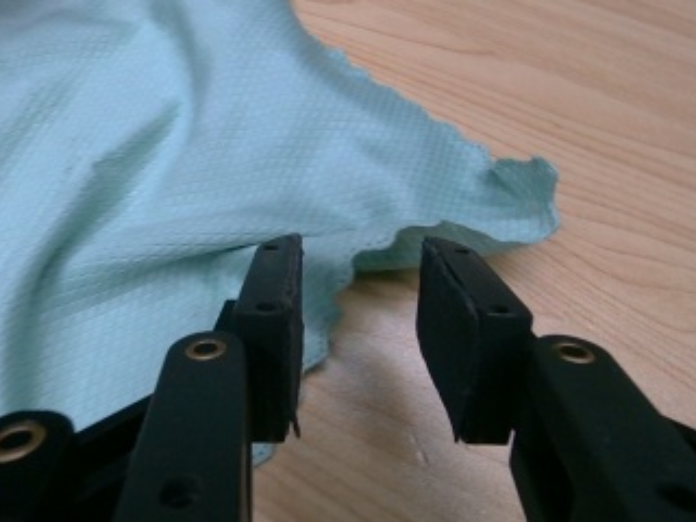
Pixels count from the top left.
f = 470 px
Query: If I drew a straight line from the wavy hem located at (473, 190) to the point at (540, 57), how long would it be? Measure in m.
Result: approximately 0.080 m
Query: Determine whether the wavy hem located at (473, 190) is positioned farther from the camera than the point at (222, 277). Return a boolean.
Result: true
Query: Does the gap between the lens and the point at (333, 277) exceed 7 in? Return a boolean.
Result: false
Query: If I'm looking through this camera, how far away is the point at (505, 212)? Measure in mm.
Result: approximately 146 mm
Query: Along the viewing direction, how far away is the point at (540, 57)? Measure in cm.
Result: approximately 19.3 cm
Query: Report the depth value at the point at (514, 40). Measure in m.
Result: approximately 0.197 m
